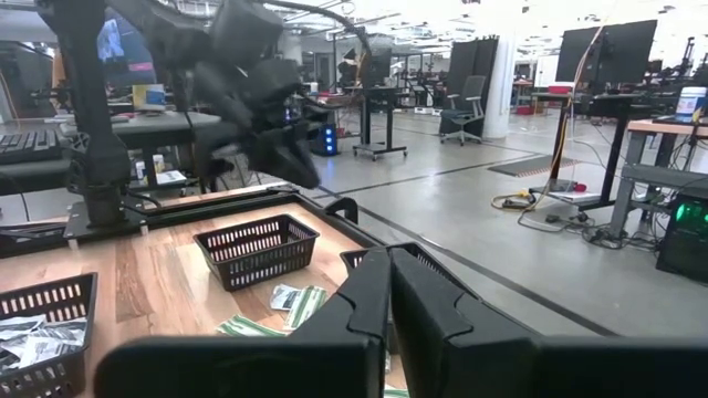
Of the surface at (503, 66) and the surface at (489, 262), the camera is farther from the surface at (503, 66).
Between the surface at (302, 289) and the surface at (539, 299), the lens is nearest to the surface at (302, 289).
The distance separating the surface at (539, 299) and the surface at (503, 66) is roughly 3.7 metres.
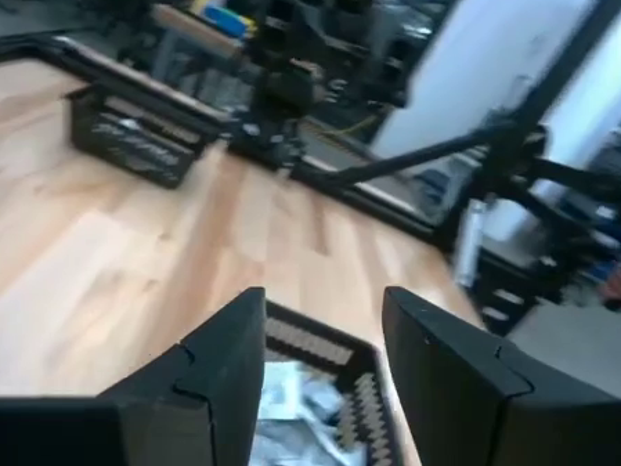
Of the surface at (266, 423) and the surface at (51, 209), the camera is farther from the surface at (51, 209).
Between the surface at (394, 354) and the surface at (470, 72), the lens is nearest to the surface at (394, 354).
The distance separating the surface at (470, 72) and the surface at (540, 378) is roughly 4.2 metres.
